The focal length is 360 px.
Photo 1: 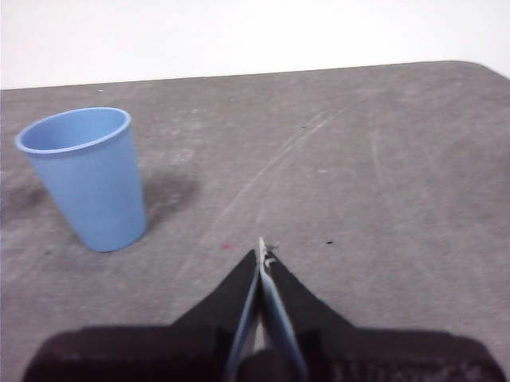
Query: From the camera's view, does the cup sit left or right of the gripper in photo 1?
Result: left
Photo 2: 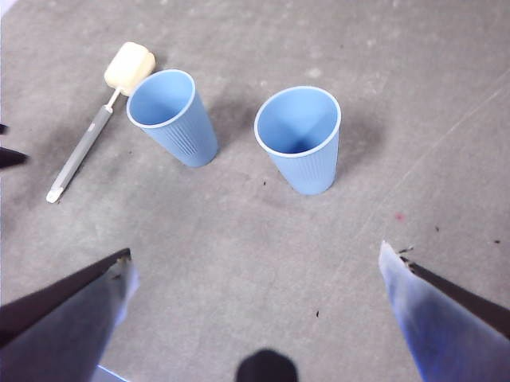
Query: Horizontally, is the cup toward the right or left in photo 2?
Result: left
